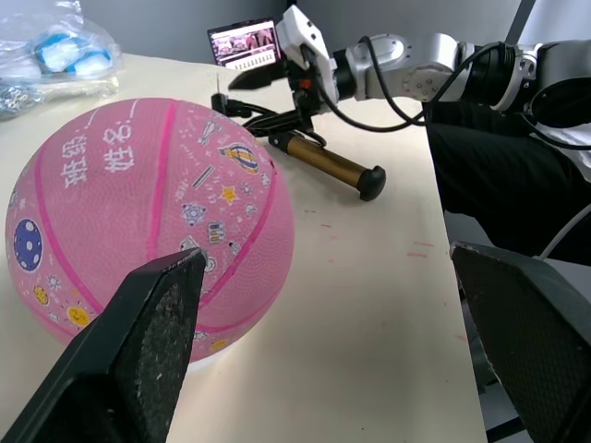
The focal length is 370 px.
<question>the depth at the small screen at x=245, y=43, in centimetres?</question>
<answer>111.2 centimetres</answer>
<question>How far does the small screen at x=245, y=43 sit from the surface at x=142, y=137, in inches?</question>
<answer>41.7 inches</answer>
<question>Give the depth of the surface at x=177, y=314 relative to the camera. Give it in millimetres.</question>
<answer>81 millimetres</answer>
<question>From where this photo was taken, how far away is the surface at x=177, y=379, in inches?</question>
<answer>3.1 inches</answer>
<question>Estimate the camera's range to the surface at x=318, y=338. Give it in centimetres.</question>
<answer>28.3 centimetres</answer>
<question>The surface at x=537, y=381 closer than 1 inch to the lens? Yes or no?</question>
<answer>no</answer>
